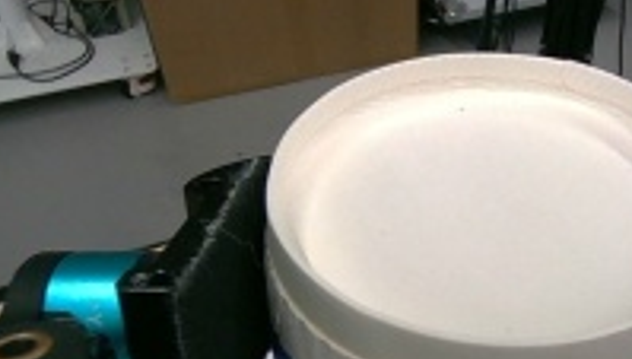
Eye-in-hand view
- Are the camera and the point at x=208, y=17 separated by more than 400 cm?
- No.
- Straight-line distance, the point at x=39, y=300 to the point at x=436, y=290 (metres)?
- About 0.047 m.
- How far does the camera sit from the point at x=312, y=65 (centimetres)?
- About 203.0 cm.
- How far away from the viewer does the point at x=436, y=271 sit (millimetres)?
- About 84 mm.
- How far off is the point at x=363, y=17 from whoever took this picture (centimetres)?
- About 197.7 cm.
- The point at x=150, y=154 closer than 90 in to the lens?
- Yes.
